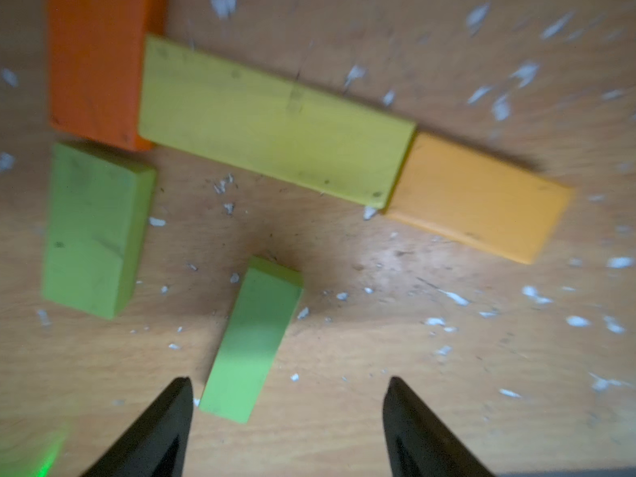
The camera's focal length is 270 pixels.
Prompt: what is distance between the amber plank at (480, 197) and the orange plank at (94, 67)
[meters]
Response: 0.133 m

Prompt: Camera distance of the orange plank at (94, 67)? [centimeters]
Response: 8.4 cm

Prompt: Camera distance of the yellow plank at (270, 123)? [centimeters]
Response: 8.9 cm

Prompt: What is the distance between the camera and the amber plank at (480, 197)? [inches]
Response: 3.7 in

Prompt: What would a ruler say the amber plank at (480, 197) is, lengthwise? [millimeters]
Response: 59 mm

